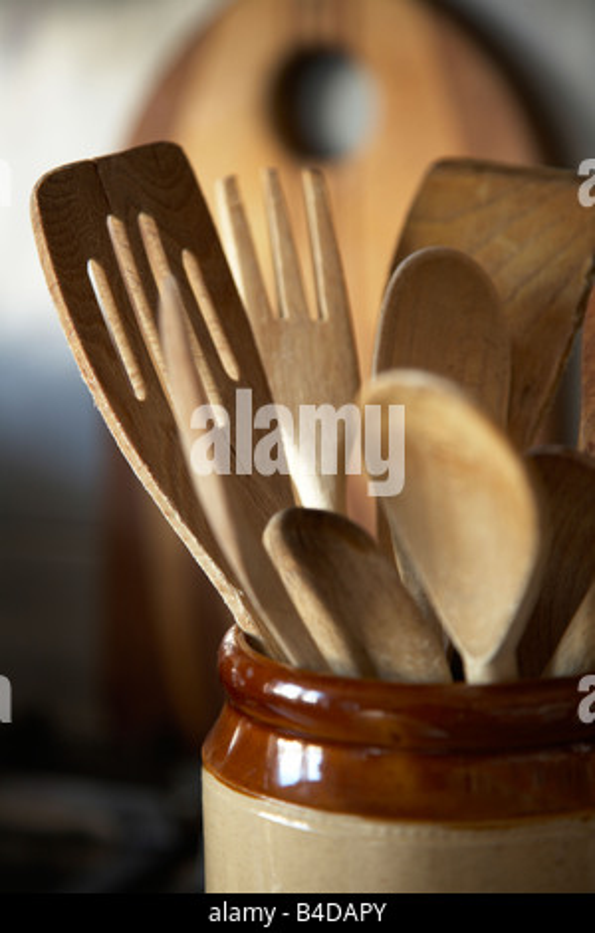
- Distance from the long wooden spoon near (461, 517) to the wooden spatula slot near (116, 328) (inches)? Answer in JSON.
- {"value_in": 6.0}
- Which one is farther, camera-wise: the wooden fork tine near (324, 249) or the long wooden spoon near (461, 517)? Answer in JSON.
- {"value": "wooden fork tine"}
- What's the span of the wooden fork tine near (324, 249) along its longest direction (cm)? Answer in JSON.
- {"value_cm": 5.8}
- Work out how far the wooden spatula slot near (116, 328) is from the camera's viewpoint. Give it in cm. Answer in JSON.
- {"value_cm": 64.4}
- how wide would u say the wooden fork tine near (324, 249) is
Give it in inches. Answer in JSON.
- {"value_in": 0.4}
